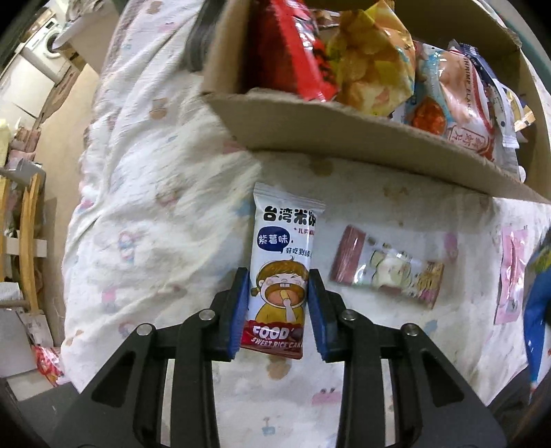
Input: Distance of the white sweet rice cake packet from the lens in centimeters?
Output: 10.7
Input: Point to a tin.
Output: not in frame
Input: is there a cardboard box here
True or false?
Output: true
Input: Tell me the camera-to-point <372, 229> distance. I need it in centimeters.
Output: 13.0
